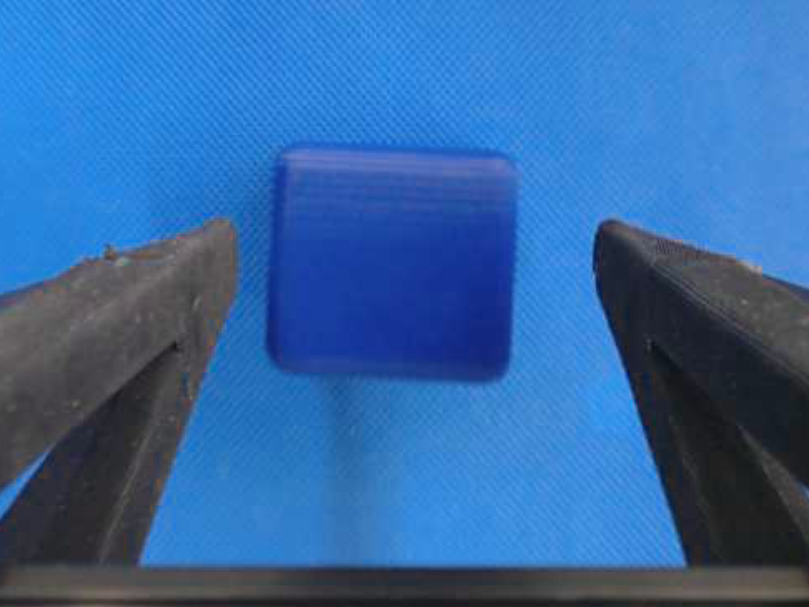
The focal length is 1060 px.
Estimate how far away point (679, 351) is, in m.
0.127
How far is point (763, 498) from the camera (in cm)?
12.6
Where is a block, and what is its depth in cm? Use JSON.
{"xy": [392, 241], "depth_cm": 17.3}
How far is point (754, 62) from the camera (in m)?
0.217
